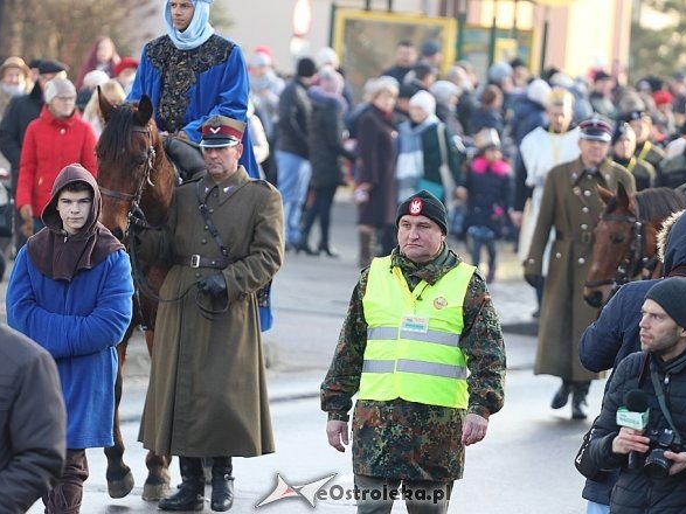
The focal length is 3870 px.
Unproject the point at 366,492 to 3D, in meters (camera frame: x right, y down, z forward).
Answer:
(0.09, 0.94, 15.48)

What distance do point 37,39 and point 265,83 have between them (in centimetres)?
1292

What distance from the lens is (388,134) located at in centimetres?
4200

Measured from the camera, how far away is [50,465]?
37.5 feet

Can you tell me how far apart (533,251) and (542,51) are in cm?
3143

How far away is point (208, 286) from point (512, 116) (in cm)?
3172

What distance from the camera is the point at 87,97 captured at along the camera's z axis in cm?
3338

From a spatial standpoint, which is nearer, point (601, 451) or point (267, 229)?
point (601, 451)

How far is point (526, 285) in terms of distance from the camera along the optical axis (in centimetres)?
4378

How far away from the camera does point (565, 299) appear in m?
27.2

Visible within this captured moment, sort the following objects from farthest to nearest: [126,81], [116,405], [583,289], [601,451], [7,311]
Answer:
[126,81] → [583,289] → [116,405] → [7,311] → [601,451]

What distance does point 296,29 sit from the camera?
62907 mm

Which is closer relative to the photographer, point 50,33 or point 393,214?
point 393,214

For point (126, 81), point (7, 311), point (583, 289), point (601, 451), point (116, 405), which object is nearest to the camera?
point (601, 451)

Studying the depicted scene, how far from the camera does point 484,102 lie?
48.0 meters

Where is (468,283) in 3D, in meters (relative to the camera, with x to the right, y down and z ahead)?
(0.50, 0.11, 15.48)

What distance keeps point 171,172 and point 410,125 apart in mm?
21940

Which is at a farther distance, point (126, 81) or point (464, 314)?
point (126, 81)

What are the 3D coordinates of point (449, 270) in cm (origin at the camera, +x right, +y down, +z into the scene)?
(43, 5, 1551)

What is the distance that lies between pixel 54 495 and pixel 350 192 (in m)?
44.7

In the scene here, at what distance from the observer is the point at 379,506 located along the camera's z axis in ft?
50.7

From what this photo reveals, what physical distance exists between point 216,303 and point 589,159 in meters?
7.95

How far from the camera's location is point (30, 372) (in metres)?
11.5
